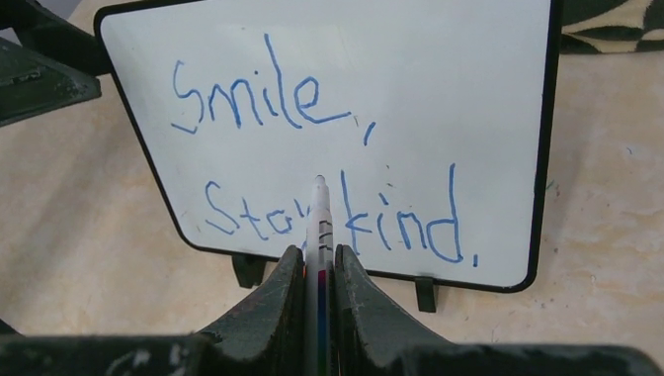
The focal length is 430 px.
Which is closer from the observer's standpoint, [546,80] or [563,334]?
[546,80]

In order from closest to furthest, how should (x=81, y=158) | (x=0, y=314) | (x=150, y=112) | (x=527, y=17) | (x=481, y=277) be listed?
(x=527, y=17) < (x=481, y=277) < (x=150, y=112) < (x=0, y=314) < (x=81, y=158)

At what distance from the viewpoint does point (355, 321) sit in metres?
0.079

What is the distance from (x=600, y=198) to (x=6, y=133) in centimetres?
74.0

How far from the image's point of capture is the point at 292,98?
0.902ft

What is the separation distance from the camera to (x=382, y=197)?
289 mm

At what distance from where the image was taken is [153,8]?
27.8 cm

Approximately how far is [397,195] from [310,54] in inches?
4.12

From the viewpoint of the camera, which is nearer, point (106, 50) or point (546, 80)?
point (546, 80)

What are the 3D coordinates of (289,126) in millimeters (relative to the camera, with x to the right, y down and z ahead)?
(-29, -41, 287)

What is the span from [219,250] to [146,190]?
0.494 ft

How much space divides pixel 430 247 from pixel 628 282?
142 millimetres

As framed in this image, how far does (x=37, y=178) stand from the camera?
1.798ft

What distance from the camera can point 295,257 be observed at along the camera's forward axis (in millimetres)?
122

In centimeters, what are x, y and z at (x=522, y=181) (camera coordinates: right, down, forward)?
(11.0, -0.4, 24.6)

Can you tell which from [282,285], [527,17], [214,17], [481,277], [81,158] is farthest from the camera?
[81,158]

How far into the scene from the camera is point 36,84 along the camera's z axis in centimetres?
27.8

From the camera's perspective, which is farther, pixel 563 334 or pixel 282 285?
pixel 563 334

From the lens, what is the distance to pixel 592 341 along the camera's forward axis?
11.31 inches

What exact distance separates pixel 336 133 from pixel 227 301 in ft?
0.664

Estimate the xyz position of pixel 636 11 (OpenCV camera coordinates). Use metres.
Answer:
(0.227, -0.131, 0.316)

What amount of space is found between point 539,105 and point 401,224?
11.6 cm

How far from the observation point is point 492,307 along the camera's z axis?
31.6 cm
